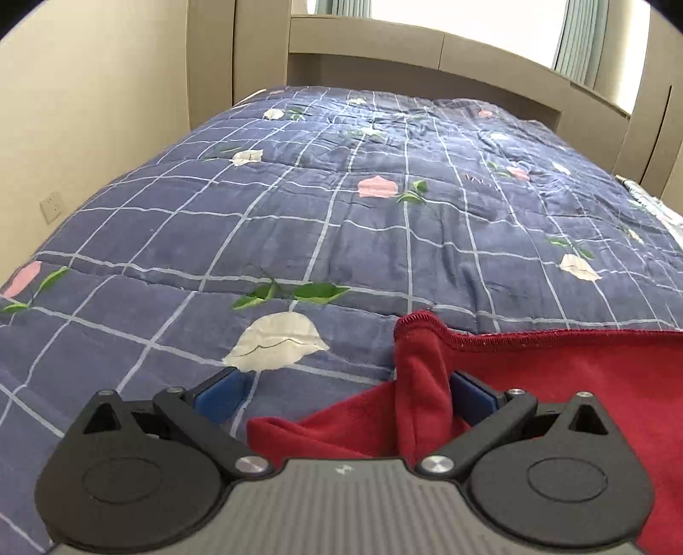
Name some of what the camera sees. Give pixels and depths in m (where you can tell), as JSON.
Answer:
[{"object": "blue checked quilt", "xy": [299, 192], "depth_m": 0.282}, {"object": "socket", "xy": [52, 206]}, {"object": "beige headboard", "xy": [427, 47], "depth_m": 1.061}, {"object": "red garment", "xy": [555, 384], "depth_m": 0.138}]

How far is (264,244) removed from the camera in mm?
220

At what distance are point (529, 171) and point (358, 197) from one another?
1.227 ft

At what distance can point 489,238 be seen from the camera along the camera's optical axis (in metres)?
0.266

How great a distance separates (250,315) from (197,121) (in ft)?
5.617

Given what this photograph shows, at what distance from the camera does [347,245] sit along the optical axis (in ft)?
0.744

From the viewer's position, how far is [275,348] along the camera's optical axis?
159 mm

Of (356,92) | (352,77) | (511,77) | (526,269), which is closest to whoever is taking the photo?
(526,269)

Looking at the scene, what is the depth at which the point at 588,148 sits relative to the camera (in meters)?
1.189

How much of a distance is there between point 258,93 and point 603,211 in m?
0.943

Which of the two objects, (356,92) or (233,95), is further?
(233,95)

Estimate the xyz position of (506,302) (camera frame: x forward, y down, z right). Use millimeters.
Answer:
(208, 4, 117)

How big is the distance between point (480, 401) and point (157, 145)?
1.608m

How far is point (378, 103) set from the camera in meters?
0.707

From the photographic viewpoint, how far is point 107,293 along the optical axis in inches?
6.61

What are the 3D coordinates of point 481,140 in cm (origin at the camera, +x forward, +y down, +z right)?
(56.7, -32.9, 28.9)

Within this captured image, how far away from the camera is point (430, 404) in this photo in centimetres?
11.8

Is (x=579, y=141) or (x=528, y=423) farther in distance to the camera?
(x=579, y=141)
